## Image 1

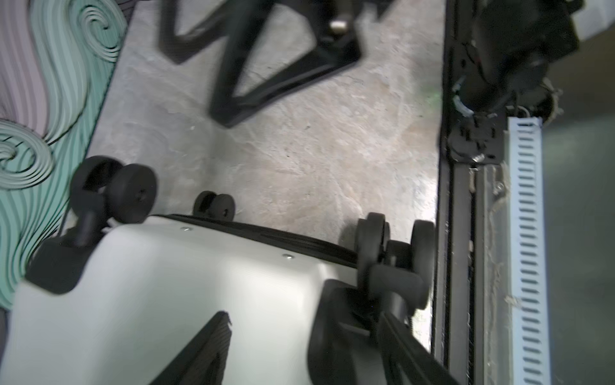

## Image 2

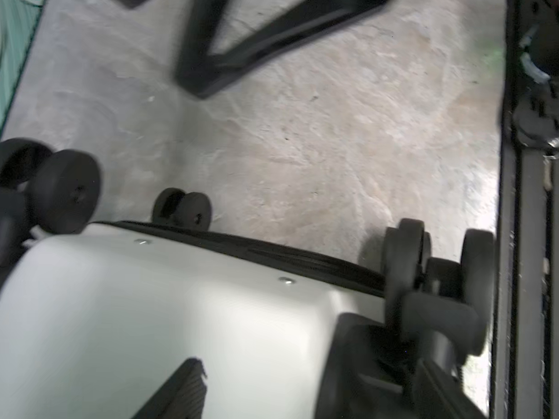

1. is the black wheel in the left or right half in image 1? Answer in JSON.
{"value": "left"}
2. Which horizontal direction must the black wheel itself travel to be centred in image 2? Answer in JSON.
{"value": "right"}
